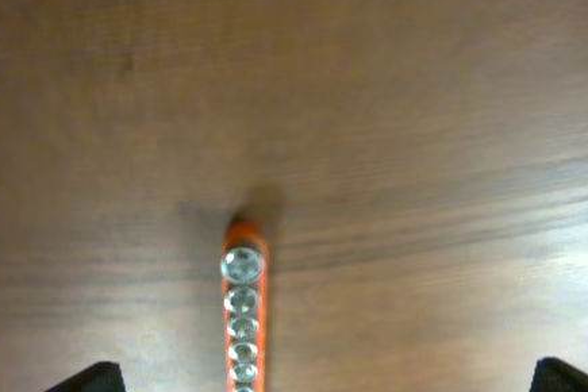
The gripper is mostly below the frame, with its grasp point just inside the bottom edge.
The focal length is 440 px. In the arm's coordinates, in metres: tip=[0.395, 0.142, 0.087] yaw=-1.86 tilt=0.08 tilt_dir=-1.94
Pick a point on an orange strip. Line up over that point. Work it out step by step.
Orange strip: pixel (243, 234)
Spot straight below the gripper: (313, 207)
Offset right in the picture ≈ -0.028 m
Offset up in the picture ≈ -0.010 m
Picture right, in the arm's axes = (cos(yaw), sin(yaw)) = (cos(-1.86), sin(-1.86)) = (-0.285, -0.958)
Picture up, in the arm's axes = (-sin(yaw), cos(yaw)) = (0.958, -0.285)
Move = offset right · picture right + offset up · picture up = -0.028 · (-0.285, -0.958) + (-0.010) · (0.958, -0.285) = (-0.002, 0.030) m
Goal = tip + move = (0.395, 0.142) + (-0.002, 0.030) = (0.393, 0.172) m
Distance to move = √((-0.002)² + 0.030²) = 0.030 m
Lined up before the move (within 0.02 m)? 0.030 ≥ 0.02, so no
